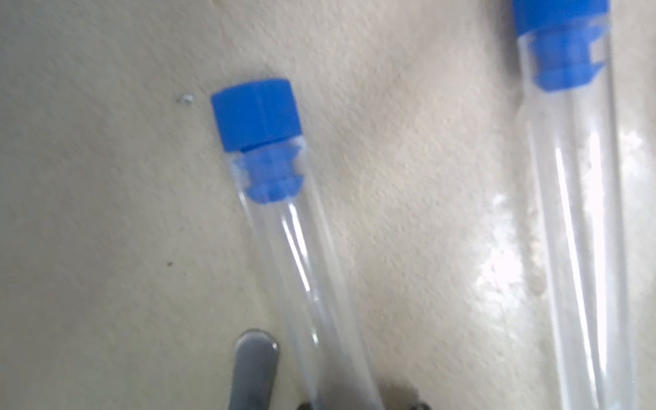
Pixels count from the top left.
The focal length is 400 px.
| the point at (x=574, y=184) depth from viewpoint (centimetres) | 8 |
| viewer distance to the point at (x=467, y=286) (centimetres) | 9 |
| the point at (x=177, y=3) depth (centimetres) | 8 |
| estimated 3D distance, the point at (x=467, y=286) to the point at (x=574, y=184) (centimetres) | 3 |
| the point at (x=252, y=397) depth (centimetres) | 10 |
| the point at (x=533, y=103) to the point at (x=118, y=245) dist (centimetres) | 9 |
| d(the point at (x=517, y=380), the point at (x=177, y=3)) (centimetres) | 11 |
